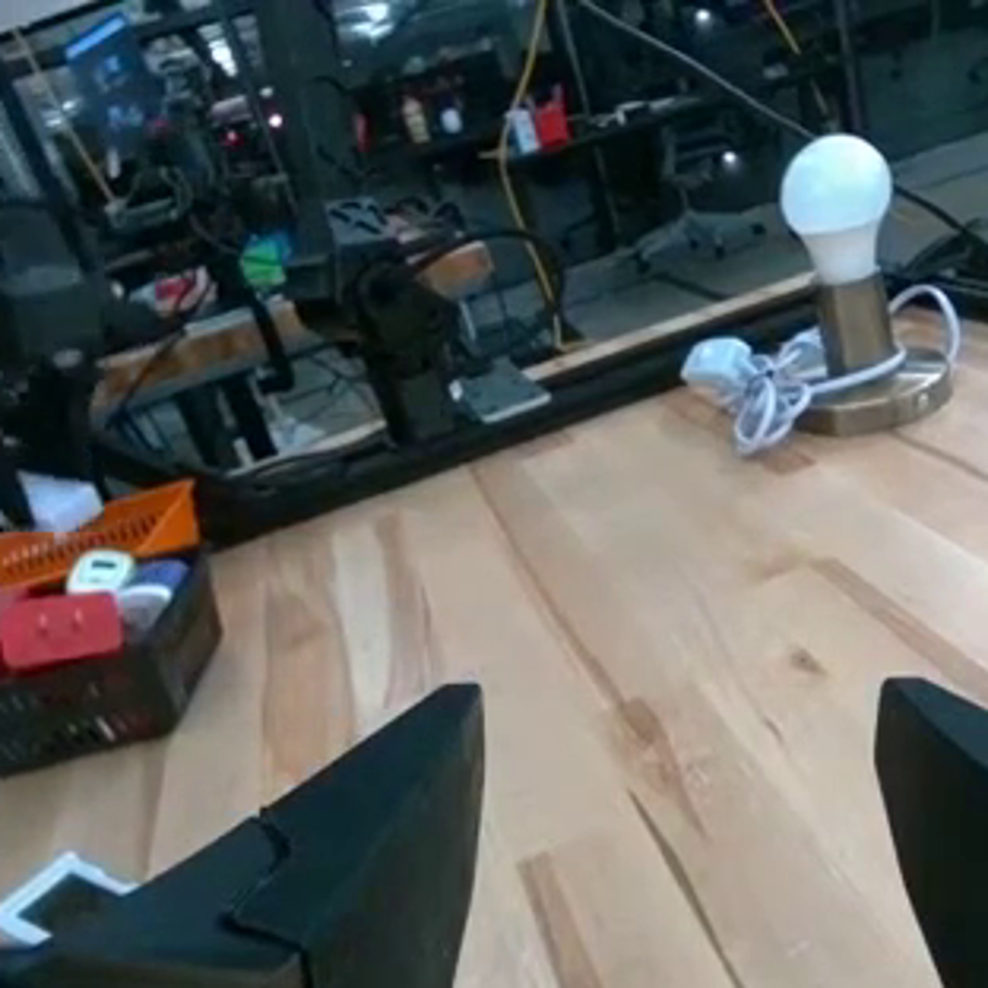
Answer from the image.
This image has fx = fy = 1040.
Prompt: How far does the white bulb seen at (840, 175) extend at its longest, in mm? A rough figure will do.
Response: 82 millimetres

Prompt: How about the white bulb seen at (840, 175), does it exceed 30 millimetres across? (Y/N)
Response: Y

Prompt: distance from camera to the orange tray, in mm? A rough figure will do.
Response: 624 millimetres

